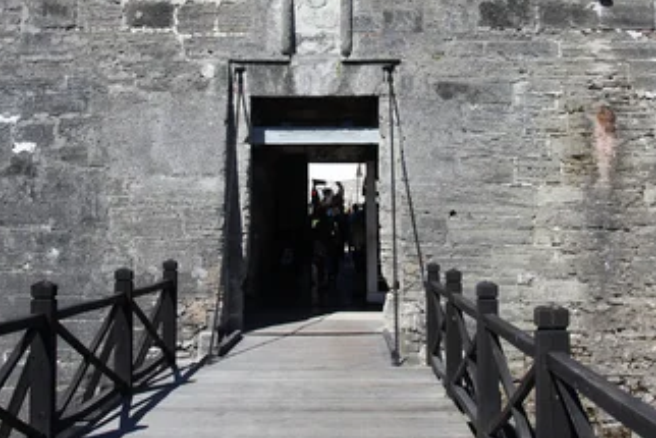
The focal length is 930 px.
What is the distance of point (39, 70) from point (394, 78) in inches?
118

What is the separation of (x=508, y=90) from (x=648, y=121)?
1212 mm

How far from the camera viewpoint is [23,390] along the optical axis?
15.3 feet

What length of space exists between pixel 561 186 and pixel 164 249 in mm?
3361

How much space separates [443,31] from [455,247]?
1.84m

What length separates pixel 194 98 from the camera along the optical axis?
7.88 metres

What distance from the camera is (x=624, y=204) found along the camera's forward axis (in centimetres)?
775

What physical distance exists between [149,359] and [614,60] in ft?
15.0

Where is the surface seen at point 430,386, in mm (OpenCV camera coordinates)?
(698, 1126, 6386)

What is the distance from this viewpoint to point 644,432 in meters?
2.55

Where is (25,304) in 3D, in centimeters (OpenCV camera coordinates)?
(-248, 70, 779)

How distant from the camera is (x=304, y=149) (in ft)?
36.0

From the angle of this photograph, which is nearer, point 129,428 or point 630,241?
point 129,428

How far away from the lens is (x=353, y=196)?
25.9 m

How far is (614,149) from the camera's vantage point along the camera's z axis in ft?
25.5

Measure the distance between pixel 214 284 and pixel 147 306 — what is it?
582 mm

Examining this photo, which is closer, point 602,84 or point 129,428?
point 129,428

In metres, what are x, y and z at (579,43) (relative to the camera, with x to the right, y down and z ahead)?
(2.15, -1.49, 7.84)

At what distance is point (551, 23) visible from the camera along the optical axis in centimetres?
787

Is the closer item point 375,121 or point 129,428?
point 129,428

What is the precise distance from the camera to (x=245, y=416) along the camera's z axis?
5.63 m
